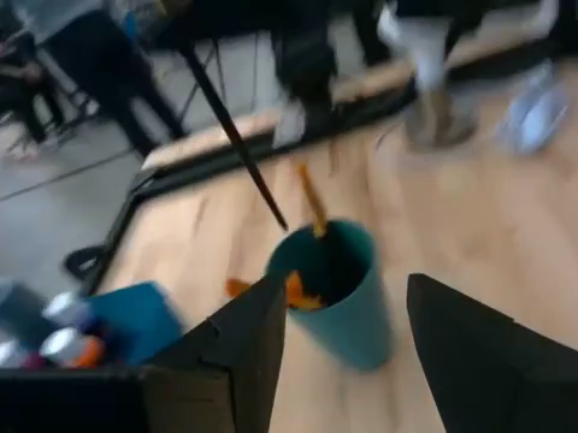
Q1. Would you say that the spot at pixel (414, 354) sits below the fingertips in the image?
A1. Yes.

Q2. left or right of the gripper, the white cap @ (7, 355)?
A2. The white cap @ (7, 355)? left.

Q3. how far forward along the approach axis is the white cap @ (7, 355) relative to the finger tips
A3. 21.1 centimetres or so.

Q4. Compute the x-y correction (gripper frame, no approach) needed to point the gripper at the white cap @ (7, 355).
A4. Go 30.7 centimetres to the left and 19.7 centimetres down.

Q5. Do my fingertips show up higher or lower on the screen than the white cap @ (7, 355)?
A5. In the picture, the fingertips appear higher than the white cap @ (7, 355).

